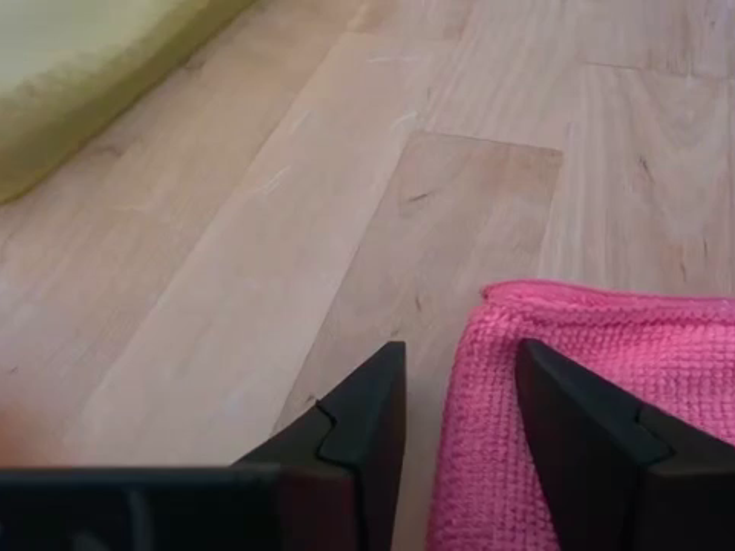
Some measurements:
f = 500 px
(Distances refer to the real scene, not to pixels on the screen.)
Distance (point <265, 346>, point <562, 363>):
6.5 cm
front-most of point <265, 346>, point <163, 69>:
point <265, 346>
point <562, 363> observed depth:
8.9 cm
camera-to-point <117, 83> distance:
17.0 cm
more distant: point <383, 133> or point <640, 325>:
point <383, 133>
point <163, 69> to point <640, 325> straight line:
17.2 cm
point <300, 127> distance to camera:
15.4 cm
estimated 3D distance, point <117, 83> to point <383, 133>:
9.2 cm
